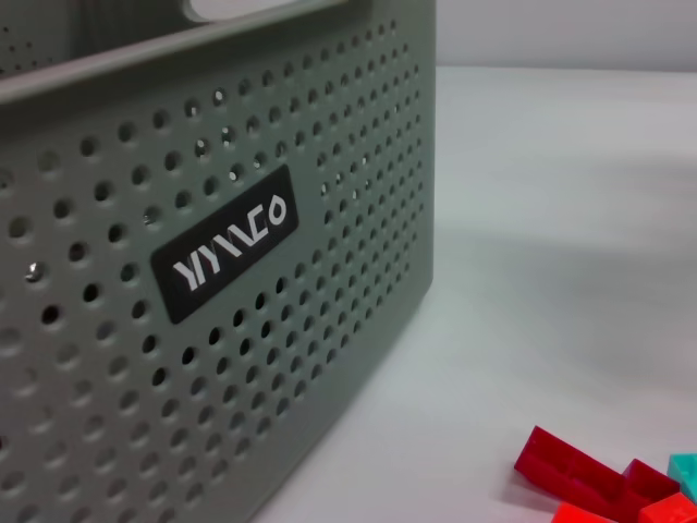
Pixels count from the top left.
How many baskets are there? One
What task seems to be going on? Possibly putting blocks in a basket
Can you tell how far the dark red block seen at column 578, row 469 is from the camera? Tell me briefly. Depth: 22.0 centimeters.
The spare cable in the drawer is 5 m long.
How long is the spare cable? 5 m
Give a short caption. Perforated basket beside colourful blocks
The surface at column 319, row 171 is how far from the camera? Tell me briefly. Roughly 21.5 centimeters from the viewpoint.
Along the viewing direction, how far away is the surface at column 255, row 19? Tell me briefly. About 16.7 centimeters.
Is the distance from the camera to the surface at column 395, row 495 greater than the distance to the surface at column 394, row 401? no
